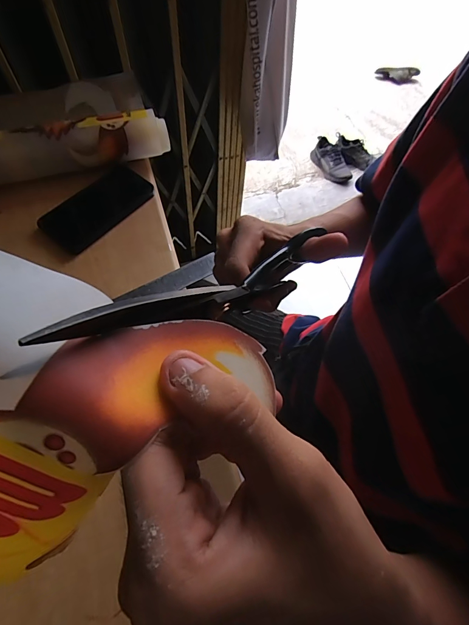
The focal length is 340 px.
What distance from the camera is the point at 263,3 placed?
56.6 cm

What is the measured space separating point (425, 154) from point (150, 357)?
262mm

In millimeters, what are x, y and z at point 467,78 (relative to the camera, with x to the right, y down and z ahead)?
(153, -154, 224)

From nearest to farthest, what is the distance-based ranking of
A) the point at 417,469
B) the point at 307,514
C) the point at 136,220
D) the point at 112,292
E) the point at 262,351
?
the point at 307,514, the point at 262,351, the point at 417,469, the point at 112,292, the point at 136,220

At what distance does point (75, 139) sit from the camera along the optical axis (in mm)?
465

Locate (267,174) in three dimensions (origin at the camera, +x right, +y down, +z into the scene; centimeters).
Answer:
(15.4, -65.5, 161.4)

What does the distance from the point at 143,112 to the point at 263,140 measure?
349 millimetres

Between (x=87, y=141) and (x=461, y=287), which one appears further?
(x=87, y=141)

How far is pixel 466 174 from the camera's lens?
217 millimetres

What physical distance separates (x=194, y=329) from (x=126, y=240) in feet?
1.24

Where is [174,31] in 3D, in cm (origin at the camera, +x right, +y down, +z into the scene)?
(-12.0, -56.1, 67.8)

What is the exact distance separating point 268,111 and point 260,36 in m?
0.14

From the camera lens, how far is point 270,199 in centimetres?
152.2

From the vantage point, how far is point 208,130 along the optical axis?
0.89m

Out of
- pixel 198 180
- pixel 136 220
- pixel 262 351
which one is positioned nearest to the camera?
pixel 262 351

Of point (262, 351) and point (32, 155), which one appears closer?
point (262, 351)

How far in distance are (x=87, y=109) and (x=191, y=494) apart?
65.2 cm

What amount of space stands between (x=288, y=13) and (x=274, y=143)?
225 mm

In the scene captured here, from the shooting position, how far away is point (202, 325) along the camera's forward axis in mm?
129

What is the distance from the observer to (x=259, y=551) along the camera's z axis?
0.10 metres

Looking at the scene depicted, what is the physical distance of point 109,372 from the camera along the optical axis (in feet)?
0.34

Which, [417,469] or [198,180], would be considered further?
[198,180]

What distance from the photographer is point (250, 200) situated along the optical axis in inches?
59.03
